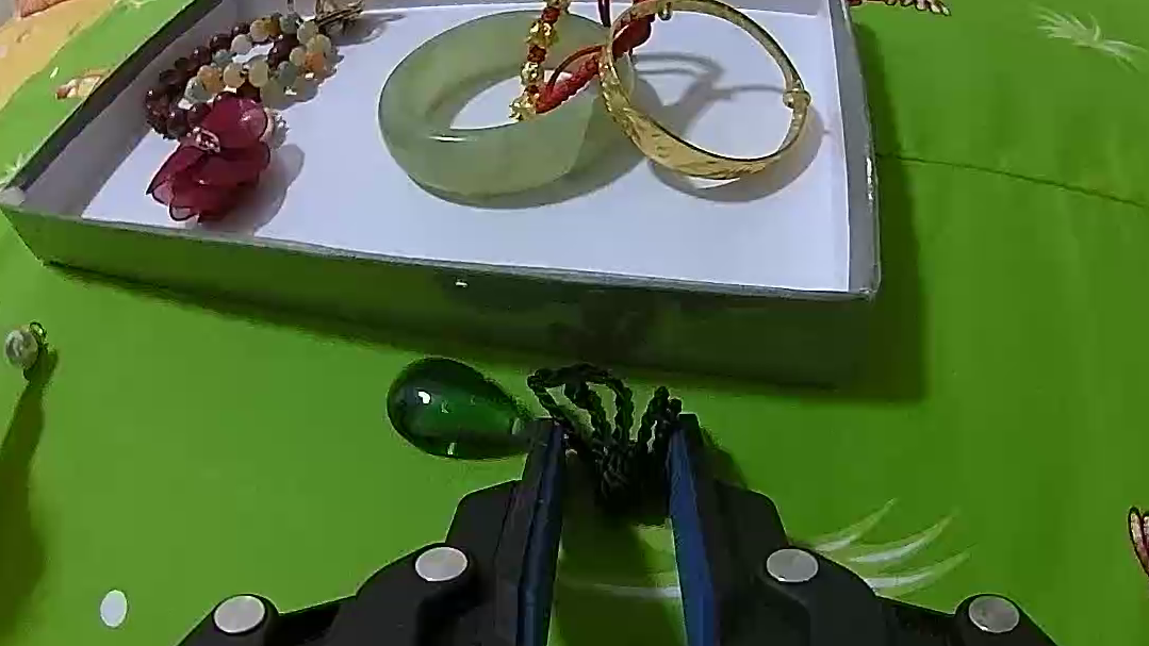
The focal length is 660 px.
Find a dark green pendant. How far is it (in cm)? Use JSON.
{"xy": [442, 407], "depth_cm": 13.2}
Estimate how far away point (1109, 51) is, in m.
0.23
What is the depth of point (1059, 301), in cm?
14.6
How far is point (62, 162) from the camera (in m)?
0.20
